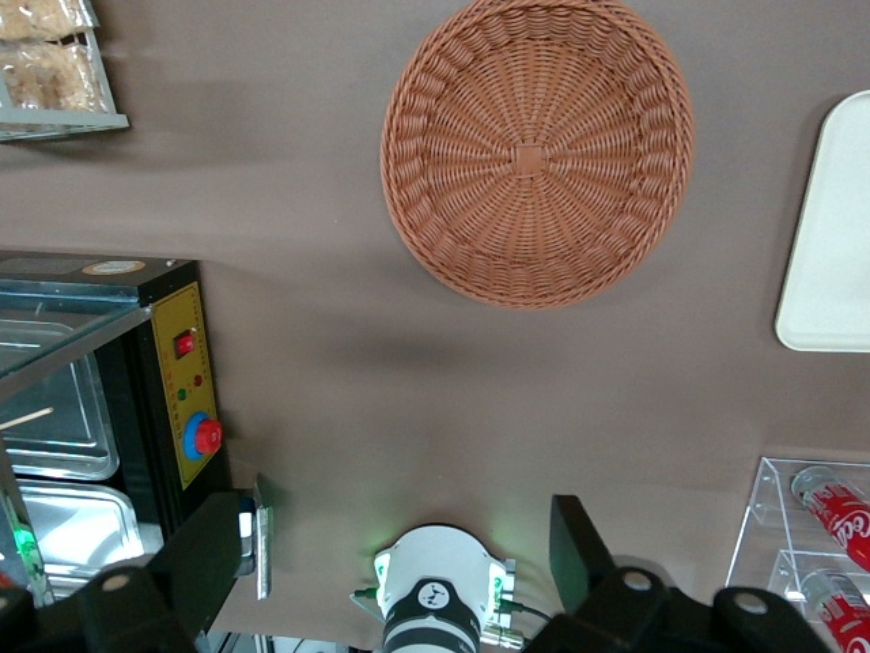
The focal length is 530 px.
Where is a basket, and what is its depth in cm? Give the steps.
Location: (538, 128)
Edge pixels: (381, 154), (691, 154)
Size in pixels = 691 - 381 = 310 px
Real size ≈ 28.9 cm
Depth = focal length × real size / size in pixels = 530 × 28.9 / 310 = 49.4 cm
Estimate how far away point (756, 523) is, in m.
0.682
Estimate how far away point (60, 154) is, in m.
0.596
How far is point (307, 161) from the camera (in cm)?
57.2
